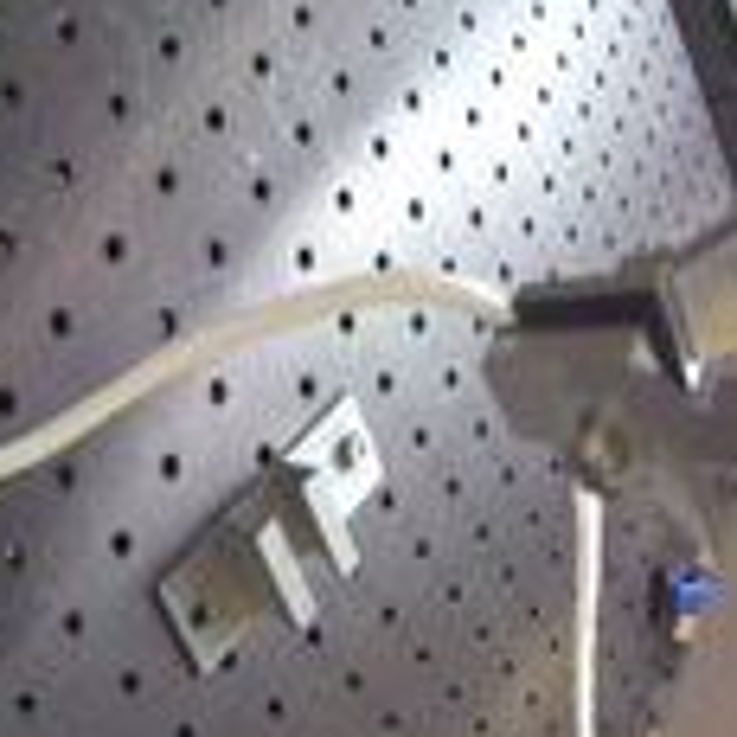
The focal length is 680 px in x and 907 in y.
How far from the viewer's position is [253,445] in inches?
8.75

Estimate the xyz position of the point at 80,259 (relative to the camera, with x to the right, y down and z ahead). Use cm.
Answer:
(-8.6, -2.4, 18.8)

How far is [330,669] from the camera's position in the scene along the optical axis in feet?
0.786

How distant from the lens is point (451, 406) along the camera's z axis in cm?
27.5

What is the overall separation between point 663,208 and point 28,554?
364 mm

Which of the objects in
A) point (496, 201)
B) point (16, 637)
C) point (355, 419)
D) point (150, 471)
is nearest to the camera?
point (16, 637)

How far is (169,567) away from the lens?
0.204 meters

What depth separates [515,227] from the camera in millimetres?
299

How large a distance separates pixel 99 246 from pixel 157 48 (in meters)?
0.052

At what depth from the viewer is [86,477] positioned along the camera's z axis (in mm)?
189

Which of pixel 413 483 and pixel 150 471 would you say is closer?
pixel 150 471

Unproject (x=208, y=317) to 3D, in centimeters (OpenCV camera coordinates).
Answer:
(-5.1, -1.2, 21.3)

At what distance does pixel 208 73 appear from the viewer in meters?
0.211

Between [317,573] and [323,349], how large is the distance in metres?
0.060

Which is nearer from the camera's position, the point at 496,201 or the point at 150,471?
the point at 150,471

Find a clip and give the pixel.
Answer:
(285, 541)

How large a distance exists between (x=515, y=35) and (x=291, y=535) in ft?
0.674

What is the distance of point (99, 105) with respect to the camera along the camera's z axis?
0.623ft

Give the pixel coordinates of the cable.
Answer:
[246, 336]
